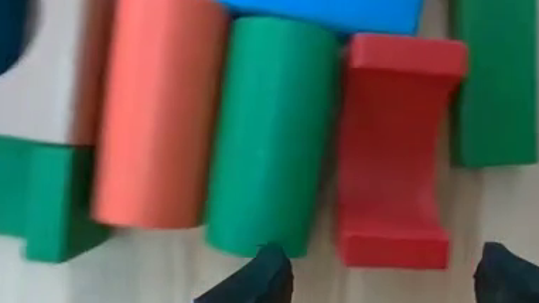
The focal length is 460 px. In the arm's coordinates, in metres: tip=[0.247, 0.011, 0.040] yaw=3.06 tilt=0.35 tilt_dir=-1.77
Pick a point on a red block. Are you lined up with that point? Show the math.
Red block: at (393, 149)
Where the gripper would land: (376, 260)
Error right in the image ≈ 0.007 m
Error up in the image ≈ 0.030 m
Image right, in the arm's axes = (cos(yaw), sin(yaw)) = (cos(3.06), sin(3.06)) = (-0.997, 0.082)
Image up, in the arm's axes = (-sin(yaw), cos(yaw)) = (-0.082, -0.997)
Move = error right · image right + error up · image up = 0.007 · (-0.997, 0.082) + 0.030 · (-0.082, -0.997) = (-0.009, -0.029) m
Goal = tip + move = (0.247, 0.011) + (-0.009, -0.029) = (0.238, -0.018) m
Distance to move = √((-0.009)² + (-0.029)²) = 0.030 m
Lined up (within 0.02 m)? 0.030 ≥ 0.02, so no
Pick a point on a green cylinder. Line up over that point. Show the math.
Green cylinder: at (265, 128)
Where the gripper would land: (376, 260)
Error right in the image ≈ -0.028 m
Error up in the image ≈ 0.034 m
Image right, in the arm's axes = (cos(yaw), sin(yaw)) = (cos(3.06), sin(3.06)) = (-0.997, 0.082)
Image up, in the arm's axes = (-sin(yaw), cos(yaw)) = (-0.082, -0.997)
Move = error right · image right + error up · image up = -0.028 · (-0.997, 0.082) + 0.034 · (-0.082, -0.997) = (0.025, -0.036) m
Goal = tip + move = (0.247, 0.011) + (0.025, -0.036) = (0.272, -0.025) m
Distance to move = √(0.025² + (-0.036)²) = 0.044 m
Already lined up (within 0.02 m)? 0.044 ≥ 0.02, so no
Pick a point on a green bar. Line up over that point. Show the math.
Green bar: at (495, 50)
Where the gripper would land: (376, 260)
Error right in the image ≈ 0.037 m
Error up in the image ≈ 0.059 m
Image right, in the arm's axes = (cos(yaw), sin(yaw)) = (cos(3.06), sin(3.06)) = (-0.997, 0.082)
Image up, in the arm's axes = (-sin(yaw), cos(yaw)) = (-0.082, -0.997)
Move = error right · image right + error up · image up = 0.037 · (-0.997, 0.082) + 0.059 · (-0.082, -0.997) = (-0.042, -0.056) m
Goal = tip + move = (0.247, 0.011) + (-0.042, -0.056) = (0.205, -0.045) m
Distance to move = √((-0.042)² + (-0.056)²) = 0.070 m
Already lined up (within 0.02 m)? 0.070 ≥ 0.02, so no
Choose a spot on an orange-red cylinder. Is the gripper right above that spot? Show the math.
Orange-red cylinder: at (159, 98)
Where the gripper would land: (376, 260)
Error right in the image ≈ -0.054 m
Error up in the image ≈ 0.041 m
Image right, in the arm's axes = (cos(yaw), sin(yaw)) = (cos(3.06), sin(3.06)) = (-0.997, 0.082)
Image up, in the arm's axes = (-sin(yaw), cos(yaw)) = (-0.082, -0.997)
Move = error right · image right + error up · image up = -0.054 · (-0.997, 0.082) + 0.041 · (-0.082, -0.997) = (0.050, -0.045) m
Goal = tip + move = (0.247, 0.011) + (0.050, -0.045) = (0.297, -0.034) m
Distance to move = √(0.050² + (-0.045)²) = 0.067 m
Lined up (within 0.02 m)? 0.067 ≥ 0.02, so no
